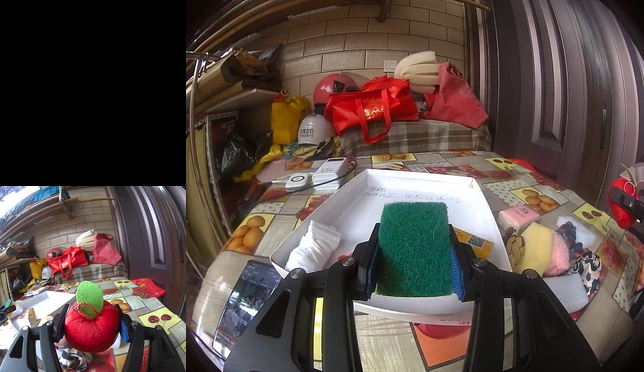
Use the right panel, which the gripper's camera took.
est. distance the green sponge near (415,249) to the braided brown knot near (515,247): 14 cm
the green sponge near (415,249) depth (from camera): 9 cm
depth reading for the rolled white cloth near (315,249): 17 cm
